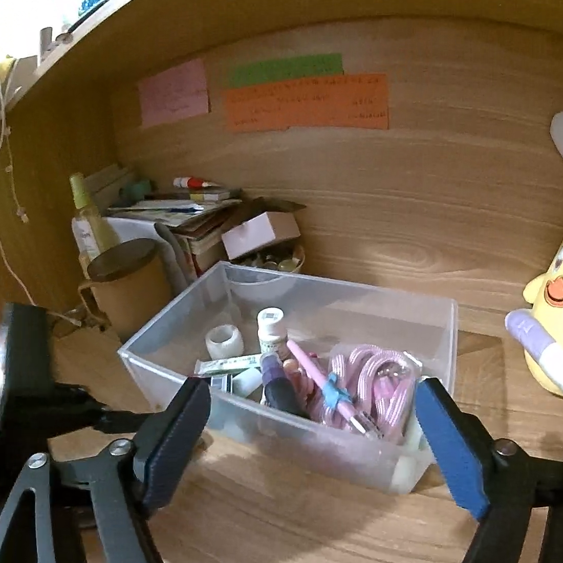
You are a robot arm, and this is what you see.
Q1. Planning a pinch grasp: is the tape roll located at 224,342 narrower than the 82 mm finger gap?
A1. yes

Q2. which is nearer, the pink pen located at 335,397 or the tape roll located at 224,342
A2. pink pen

